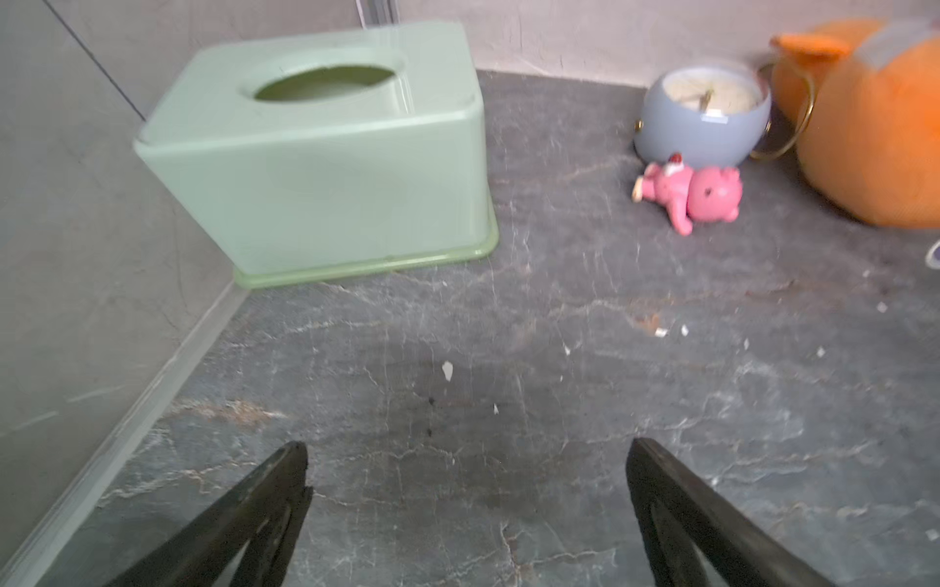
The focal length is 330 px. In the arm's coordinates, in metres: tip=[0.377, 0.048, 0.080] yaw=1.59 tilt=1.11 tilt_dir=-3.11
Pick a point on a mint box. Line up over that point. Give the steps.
Mint box: at (326, 163)
Going straight down, the gripper lands at: (475, 497)
Offset right in the image: about -0.075 m
Offset up in the image: about 0.135 m
Image right, in the arm's axes = (cos(yaw), sin(yaw)) = (cos(1.59), sin(1.59)) = (-0.019, 1.000)
Image up, in the arm's axes = (-sin(yaw), cos(yaw)) = (-1.000, -0.019)
Move = offset right * image right + offset up * image up = -0.075 * (-0.019, 1.000) + 0.135 * (-1.000, -0.019) = (-0.134, -0.078) m
Target = tip + move = (0.377, 0.048) + (-0.134, -0.078) = (0.243, -0.030) m
Distance to move = sqrt((-0.134)^2 + (-0.078)^2) = 0.155 m
Lined up already (within 0.02 m)? 0.155 >= 0.02, so no
